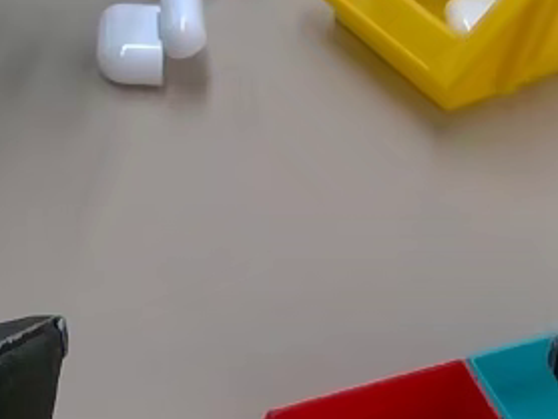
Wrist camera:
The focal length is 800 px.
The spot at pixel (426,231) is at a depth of 0.335 m.
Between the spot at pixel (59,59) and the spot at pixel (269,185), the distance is 0.122 m.
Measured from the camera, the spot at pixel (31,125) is 0.340 m away.
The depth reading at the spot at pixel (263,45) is 0.415 m.
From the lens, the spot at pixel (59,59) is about 0.378 m away.
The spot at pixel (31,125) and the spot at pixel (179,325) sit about 0.121 m from each other.
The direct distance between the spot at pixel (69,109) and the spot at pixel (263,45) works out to 0.112 m.
